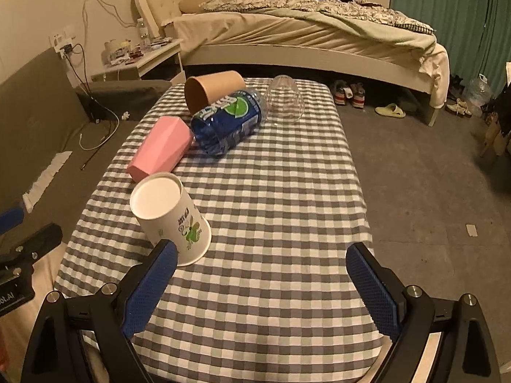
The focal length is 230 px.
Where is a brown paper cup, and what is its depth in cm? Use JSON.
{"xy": [204, 87], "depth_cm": 33.0}
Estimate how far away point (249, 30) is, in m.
1.166
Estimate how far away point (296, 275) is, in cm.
21.2
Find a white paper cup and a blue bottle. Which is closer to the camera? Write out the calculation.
White paper cup: pixel (166, 212), depth ≈ 17.3 cm
Blue bottle: pixel (221, 125), depth ≈ 29.5 cm
Compare the depths: 17.3 < 29.5
Closer to the camera: white paper cup
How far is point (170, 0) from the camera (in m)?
1.202
